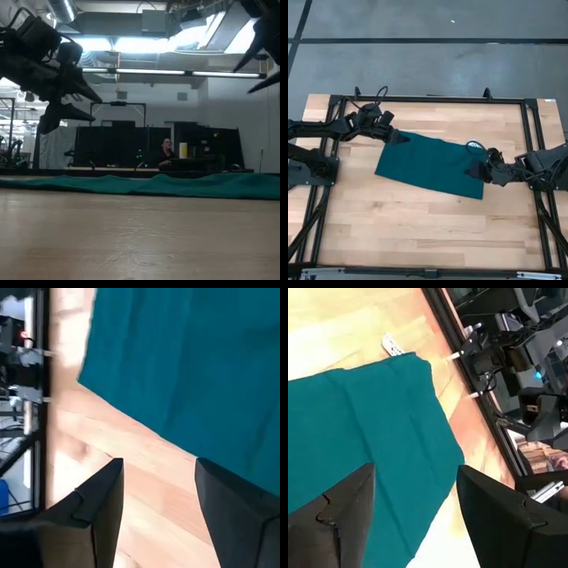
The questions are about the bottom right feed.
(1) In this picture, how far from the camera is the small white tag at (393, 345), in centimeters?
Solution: 39.1
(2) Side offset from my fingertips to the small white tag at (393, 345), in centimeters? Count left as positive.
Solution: 0.9
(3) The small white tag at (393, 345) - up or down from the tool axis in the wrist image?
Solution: up
